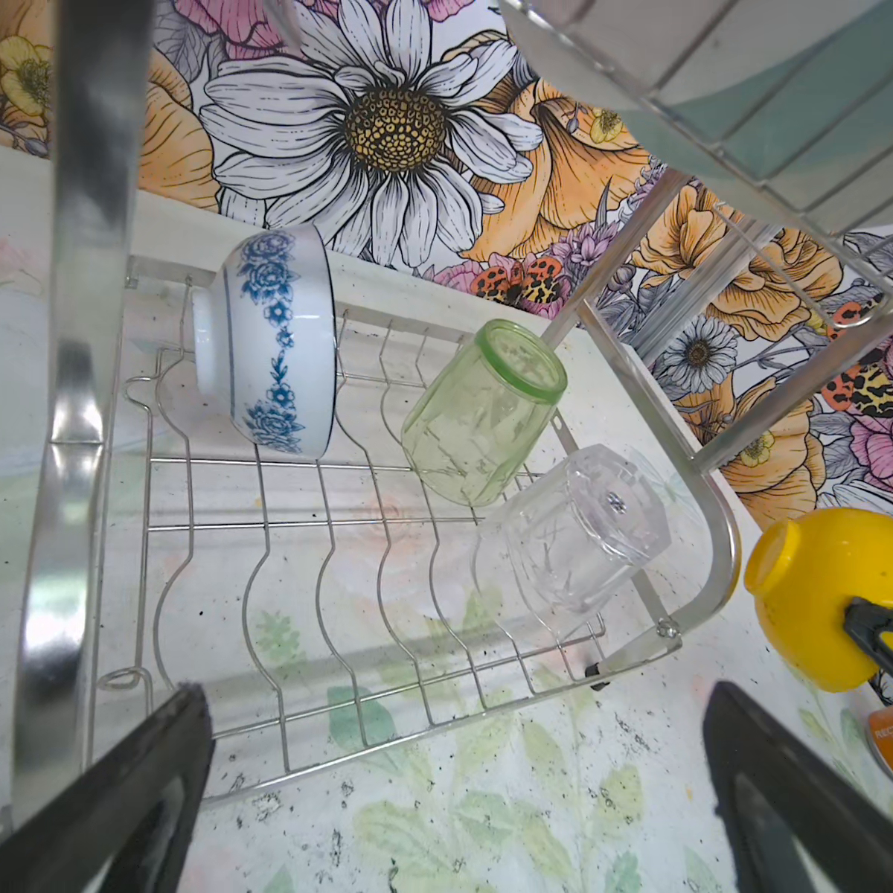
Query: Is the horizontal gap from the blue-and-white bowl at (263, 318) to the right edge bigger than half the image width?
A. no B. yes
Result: B
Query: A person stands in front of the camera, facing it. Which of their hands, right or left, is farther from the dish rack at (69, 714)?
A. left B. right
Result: A
